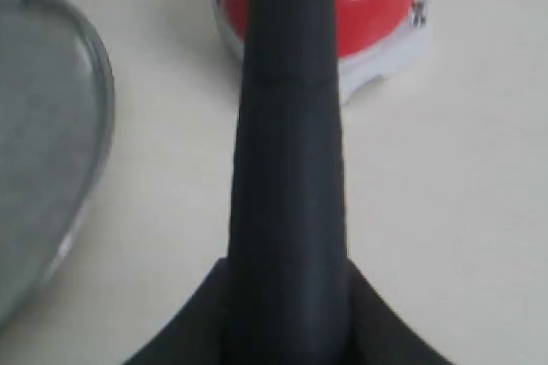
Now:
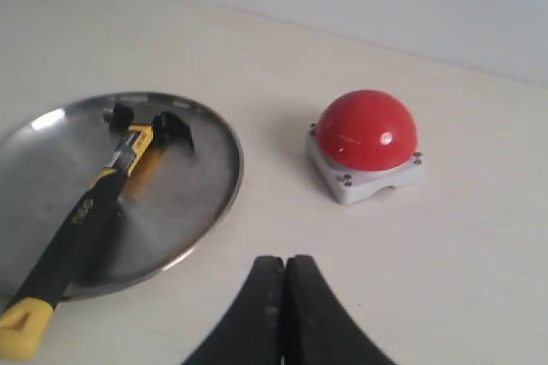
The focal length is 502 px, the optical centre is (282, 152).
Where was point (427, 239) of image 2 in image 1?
[455, 162]
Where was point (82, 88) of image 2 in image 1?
out of view
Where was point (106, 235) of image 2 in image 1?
out of view
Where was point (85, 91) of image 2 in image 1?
out of view
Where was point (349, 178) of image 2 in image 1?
hidden
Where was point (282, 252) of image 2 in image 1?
[197, 237]
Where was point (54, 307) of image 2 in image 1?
out of view
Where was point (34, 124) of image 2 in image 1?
out of view
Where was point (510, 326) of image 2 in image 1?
out of view
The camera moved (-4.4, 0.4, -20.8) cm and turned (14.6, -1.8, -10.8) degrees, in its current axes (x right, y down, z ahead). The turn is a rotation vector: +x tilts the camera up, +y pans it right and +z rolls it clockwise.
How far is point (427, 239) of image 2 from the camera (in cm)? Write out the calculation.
Same point in image 1: (455, 162)
Lens distortion: small
With the camera's turn undone = (455, 162) rotated by (-14.6, 1.8, 10.8) degrees = (464, 330)
Shift in y = 330 − 239 = 91 px
Pixels from centre = 330 − 152 = 178 px
Depth = (focal length × move down − pixels from centre × move ahead) ÷ shift = (502 × 0.4 − 178 × (-20.8)) ÷ 91 = (200.8 − (-3702.4)) ÷ 91 = 3903.2 ÷ 91 = 42.9 cm
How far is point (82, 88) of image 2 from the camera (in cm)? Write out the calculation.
Same point in image 1: out of view, so can't triangulate
Depth by eye ≈ 61.1 cm
